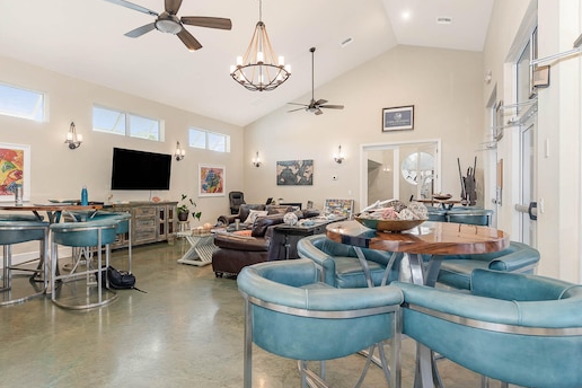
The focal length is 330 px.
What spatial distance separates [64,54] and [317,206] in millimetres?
6553

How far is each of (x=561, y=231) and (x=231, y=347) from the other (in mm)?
2347

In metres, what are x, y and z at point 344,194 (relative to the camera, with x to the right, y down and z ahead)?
(1.41, 0.01, 8.93)

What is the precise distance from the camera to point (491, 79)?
555 cm

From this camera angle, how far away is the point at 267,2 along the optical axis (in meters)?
5.36

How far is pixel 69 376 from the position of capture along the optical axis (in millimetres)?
2085

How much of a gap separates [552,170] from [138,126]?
7095 mm

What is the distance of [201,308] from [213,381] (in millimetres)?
1344

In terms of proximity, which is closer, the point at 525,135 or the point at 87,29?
the point at 525,135

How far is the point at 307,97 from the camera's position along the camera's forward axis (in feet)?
30.8

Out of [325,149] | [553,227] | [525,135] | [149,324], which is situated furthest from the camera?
[325,149]

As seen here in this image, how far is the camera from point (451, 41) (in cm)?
719

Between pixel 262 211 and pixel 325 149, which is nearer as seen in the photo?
pixel 262 211

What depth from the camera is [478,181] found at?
7331 millimetres

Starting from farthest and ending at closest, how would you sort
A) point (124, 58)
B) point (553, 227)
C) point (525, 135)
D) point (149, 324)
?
point (124, 58), point (525, 135), point (149, 324), point (553, 227)

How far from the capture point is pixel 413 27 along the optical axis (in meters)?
7.01

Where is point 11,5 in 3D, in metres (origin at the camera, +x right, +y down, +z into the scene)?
(-3.48, -2.35, 3.95)

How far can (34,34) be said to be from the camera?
4493 millimetres

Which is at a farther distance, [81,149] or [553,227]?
[81,149]

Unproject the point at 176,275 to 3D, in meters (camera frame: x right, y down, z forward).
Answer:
(-1.62, 1.15, 4.57)

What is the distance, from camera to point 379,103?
338 inches

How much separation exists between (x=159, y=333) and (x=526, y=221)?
3731 mm

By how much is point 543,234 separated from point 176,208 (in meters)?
6.71
